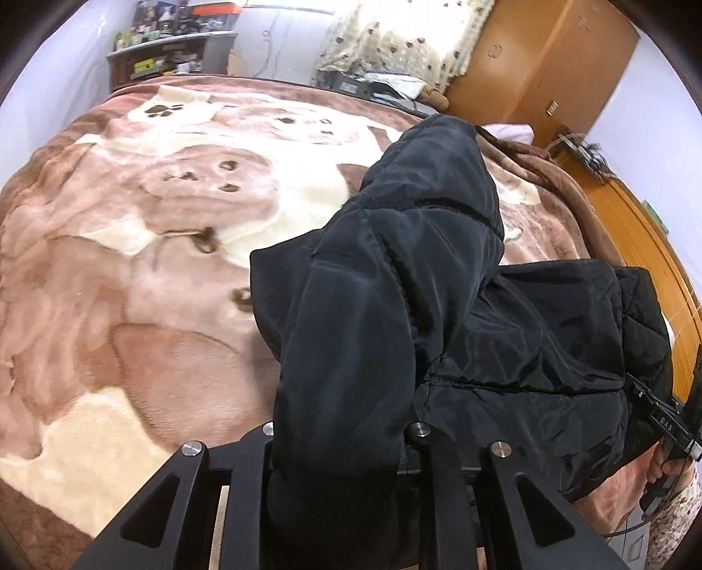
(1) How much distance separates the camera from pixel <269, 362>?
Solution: Approx. 250 mm
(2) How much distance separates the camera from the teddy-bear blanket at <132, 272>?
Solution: Approx. 237 mm
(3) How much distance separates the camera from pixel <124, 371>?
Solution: Approx. 188 mm
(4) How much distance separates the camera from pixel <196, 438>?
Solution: Approx. 187 mm
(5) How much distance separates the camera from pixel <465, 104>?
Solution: Approx. 1167 mm
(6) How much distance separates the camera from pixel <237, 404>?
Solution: Approx. 218 mm
